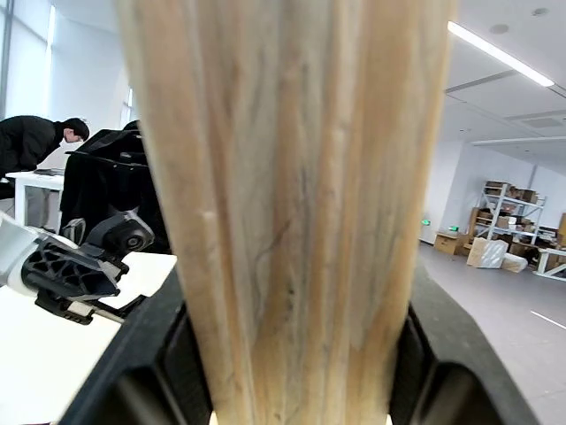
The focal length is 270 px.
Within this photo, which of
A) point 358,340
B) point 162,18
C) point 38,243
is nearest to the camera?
point 162,18

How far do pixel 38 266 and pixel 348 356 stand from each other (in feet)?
1.014

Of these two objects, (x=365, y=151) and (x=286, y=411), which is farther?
(x=286, y=411)

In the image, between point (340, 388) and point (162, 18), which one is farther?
point (340, 388)

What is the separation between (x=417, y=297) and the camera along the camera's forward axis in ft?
0.201

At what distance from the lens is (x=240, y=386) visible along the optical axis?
6.5cm

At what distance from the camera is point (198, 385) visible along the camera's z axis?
6.1cm

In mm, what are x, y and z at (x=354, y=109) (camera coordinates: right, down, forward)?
(9, -17, 40)

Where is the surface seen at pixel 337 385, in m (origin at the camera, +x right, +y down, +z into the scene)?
(0.011, 0.038, 0.064)

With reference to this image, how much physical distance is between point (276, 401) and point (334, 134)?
63mm

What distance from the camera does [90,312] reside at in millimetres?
266

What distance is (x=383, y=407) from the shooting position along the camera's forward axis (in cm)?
6.7

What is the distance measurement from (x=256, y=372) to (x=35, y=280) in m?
0.290

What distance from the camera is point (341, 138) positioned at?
41 millimetres

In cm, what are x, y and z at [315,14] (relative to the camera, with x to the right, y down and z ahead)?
(0.4, -3.1, 4.0)

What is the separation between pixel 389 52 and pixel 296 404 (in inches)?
2.93

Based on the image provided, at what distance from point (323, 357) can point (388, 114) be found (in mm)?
51

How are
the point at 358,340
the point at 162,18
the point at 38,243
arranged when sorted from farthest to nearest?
the point at 38,243, the point at 358,340, the point at 162,18

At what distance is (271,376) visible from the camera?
0.063 meters

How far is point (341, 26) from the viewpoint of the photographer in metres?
0.036

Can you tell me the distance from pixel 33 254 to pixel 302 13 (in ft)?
1.071

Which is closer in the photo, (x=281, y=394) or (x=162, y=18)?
(x=162, y=18)

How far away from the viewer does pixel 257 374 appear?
0.208ft
